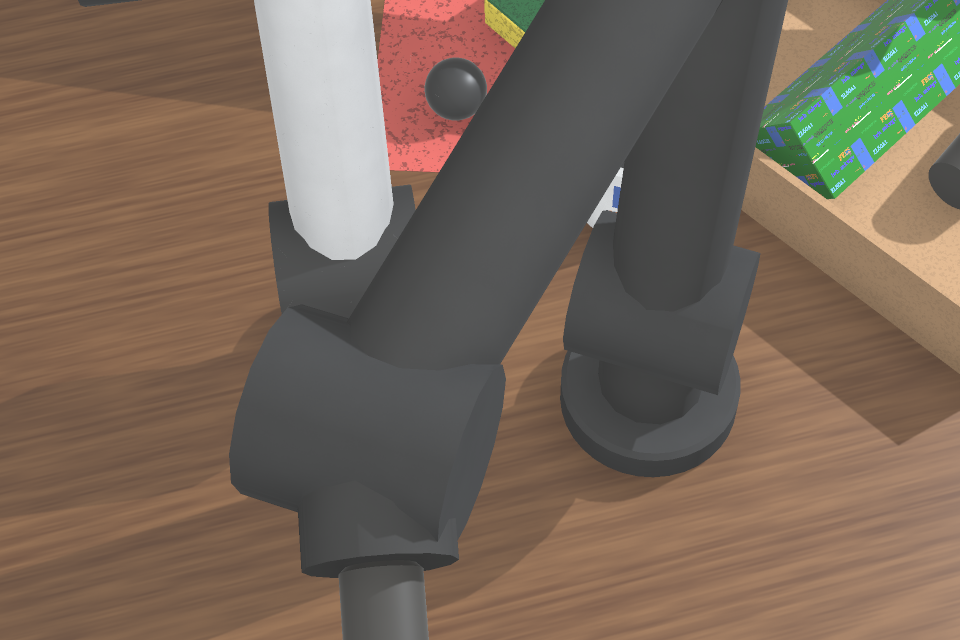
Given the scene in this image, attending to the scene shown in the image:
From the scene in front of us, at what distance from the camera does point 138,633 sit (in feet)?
4.013

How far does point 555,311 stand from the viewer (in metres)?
1.358

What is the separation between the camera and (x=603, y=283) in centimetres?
115.1

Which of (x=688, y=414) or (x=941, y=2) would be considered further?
(x=941, y=2)

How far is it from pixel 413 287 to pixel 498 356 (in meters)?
0.058

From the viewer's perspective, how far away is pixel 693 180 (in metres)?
1.048

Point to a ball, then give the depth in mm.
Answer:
(455,88), 1417 mm

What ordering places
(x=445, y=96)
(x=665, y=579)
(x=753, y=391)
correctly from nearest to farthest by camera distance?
(x=665, y=579) → (x=753, y=391) → (x=445, y=96)

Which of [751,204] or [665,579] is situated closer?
[665,579]

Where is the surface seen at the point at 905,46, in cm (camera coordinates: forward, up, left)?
(137.5, 21.9, -34.1)

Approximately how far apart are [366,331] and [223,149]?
0.632 meters

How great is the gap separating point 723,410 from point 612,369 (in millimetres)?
98

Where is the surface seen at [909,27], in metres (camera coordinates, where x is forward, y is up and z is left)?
(1.376, 0.234, -0.344)

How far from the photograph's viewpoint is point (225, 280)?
4.522ft

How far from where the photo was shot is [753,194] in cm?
137.7

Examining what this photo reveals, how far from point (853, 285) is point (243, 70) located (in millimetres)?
552

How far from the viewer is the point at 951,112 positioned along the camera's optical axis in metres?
1.451

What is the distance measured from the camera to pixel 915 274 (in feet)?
4.205
